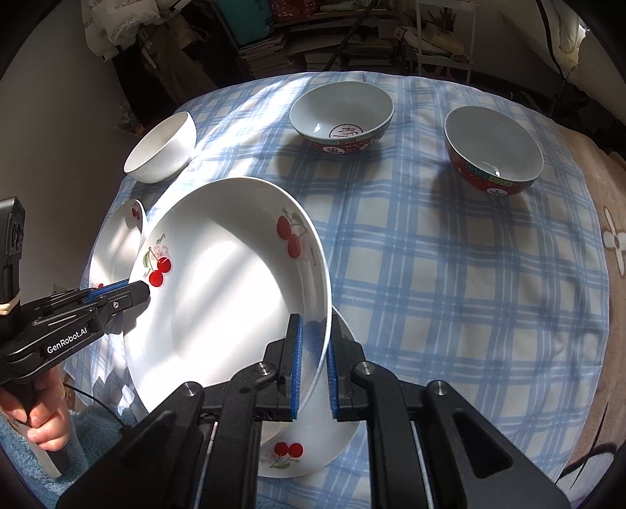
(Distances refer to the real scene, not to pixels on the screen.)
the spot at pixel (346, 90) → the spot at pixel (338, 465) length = 39.6 centimetres.
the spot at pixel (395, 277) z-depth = 19.7 centimetres.
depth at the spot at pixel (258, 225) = 15.9 centimetres.
